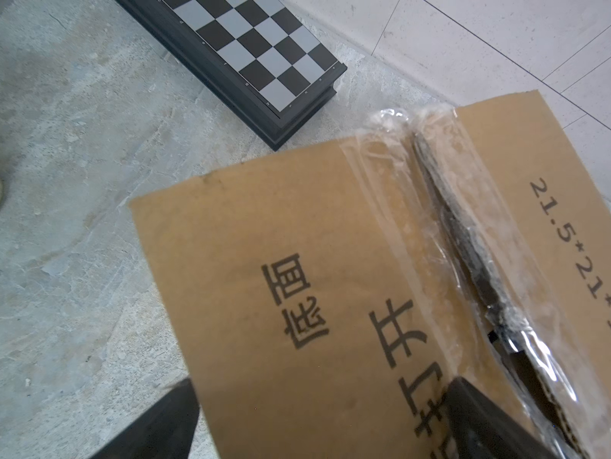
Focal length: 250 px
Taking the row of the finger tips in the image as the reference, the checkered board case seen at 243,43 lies above it.
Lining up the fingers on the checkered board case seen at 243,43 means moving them 3.1 in left and 5.7 in up.
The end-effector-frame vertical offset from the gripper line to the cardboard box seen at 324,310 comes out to 1.4 in up.
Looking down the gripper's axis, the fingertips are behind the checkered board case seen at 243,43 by 10.6 in.
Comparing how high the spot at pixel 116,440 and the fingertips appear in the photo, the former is lower.
